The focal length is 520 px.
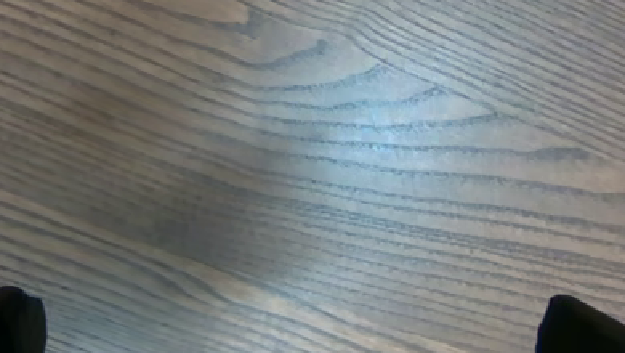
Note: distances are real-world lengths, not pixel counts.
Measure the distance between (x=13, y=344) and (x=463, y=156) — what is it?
0.221 m

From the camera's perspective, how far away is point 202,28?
239mm

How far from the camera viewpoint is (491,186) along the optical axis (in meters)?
0.269

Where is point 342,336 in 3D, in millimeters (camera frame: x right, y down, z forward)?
(15, 79, 268)

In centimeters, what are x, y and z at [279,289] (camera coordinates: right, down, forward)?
(-1.6, 5.5, 26.0)

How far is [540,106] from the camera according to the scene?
26.8 cm

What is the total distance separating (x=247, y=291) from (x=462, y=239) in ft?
0.363

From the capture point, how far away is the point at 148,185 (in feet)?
0.804

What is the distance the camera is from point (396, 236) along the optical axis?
26.5 cm

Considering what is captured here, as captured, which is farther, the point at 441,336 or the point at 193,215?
the point at 441,336

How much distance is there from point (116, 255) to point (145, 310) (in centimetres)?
3.0

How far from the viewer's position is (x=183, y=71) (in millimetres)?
241

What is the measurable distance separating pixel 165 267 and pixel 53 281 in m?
0.053

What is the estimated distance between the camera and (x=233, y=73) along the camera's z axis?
0.800ft

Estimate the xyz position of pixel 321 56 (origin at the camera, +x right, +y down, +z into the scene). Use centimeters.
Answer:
(0.4, -5.8, 24.9)

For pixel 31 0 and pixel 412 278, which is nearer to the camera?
pixel 31 0

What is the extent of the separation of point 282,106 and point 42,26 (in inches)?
4.63

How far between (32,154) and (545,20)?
25.9 cm

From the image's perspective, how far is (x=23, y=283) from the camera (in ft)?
0.796

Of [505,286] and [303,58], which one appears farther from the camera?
[505,286]

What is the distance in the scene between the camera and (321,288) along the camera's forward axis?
263 millimetres
